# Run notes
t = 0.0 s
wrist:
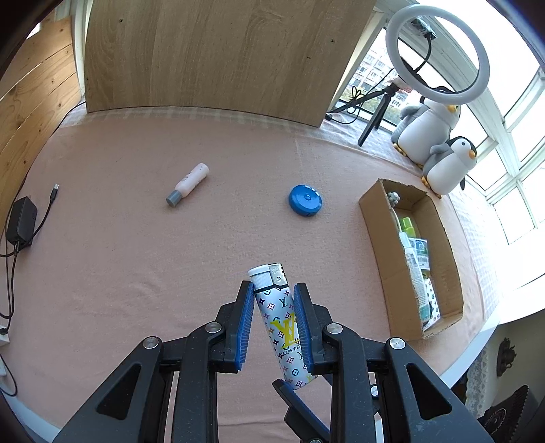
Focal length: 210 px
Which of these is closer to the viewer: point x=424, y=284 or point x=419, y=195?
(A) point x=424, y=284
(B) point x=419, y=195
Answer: (A) point x=424, y=284
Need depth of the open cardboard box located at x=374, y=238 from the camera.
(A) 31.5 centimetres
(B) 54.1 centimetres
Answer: (A) 31.5 centimetres
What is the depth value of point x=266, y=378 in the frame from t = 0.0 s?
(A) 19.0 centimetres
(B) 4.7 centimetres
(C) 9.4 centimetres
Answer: (A) 19.0 centimetres
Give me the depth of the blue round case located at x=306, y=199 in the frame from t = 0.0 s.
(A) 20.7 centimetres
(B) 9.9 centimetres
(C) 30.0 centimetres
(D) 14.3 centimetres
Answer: (C) 30.0 centimetres
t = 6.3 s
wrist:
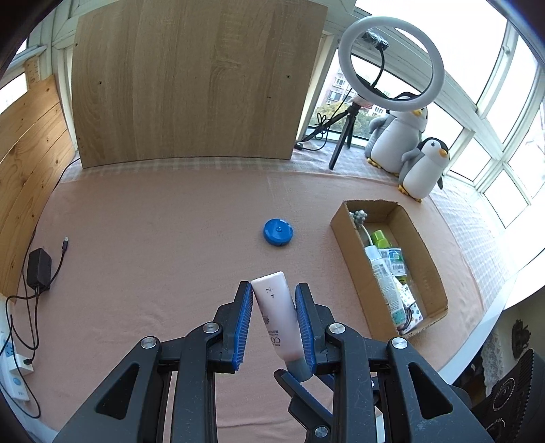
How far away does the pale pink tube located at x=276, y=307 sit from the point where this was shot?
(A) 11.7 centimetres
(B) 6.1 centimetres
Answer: (A) 11.7 centimetres
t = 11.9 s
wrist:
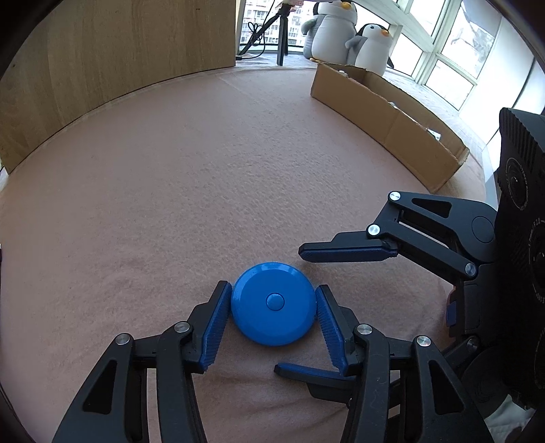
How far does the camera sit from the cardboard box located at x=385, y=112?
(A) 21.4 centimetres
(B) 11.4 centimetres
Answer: (A) 21.4 centimetres
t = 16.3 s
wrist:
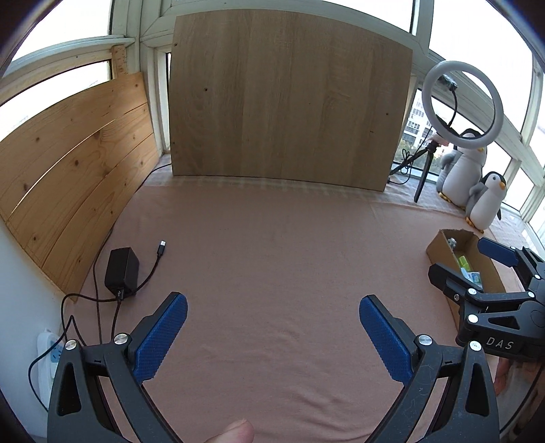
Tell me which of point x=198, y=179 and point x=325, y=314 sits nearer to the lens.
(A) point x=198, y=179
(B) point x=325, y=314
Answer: (B) point x=325, y=314
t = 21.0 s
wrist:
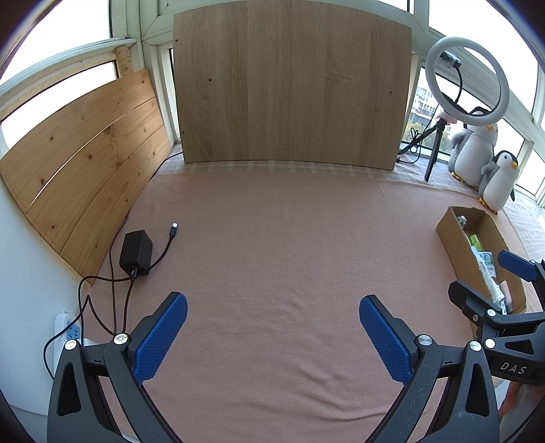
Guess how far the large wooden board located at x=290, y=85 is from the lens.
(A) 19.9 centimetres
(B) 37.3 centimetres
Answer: (B) 37.3 centimetres
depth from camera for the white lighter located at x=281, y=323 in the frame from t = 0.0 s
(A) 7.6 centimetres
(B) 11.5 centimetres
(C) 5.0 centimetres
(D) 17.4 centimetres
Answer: (B) 11.5 centimetres
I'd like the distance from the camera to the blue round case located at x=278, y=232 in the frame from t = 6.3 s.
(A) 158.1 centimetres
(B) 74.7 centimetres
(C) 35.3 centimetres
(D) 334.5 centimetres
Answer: (C) 35.3 centimetres
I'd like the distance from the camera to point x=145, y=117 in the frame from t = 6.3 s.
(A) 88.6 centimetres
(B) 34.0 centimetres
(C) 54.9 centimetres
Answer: (B) 34.0 centimetres
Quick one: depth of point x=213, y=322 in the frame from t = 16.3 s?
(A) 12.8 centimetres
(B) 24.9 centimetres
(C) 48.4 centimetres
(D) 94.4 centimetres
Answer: (B) 24.9 centimetres
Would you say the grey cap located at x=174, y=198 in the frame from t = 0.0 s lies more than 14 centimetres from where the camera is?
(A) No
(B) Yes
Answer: (B) Yes
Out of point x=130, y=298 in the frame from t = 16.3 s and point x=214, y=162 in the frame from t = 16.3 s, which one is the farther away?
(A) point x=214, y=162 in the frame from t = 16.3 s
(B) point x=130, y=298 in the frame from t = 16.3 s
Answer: (A) point x=214, y=162 in the frame from t = 16.3 s
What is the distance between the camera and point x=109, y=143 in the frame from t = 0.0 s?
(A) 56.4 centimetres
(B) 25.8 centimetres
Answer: (B) 25.8 centimetres
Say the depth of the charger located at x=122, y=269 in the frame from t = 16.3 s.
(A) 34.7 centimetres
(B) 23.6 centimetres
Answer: (B) 23.6 centimetres
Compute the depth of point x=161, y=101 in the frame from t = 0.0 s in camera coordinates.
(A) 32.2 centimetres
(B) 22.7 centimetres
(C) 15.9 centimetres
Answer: (A) 32.2 centimetres
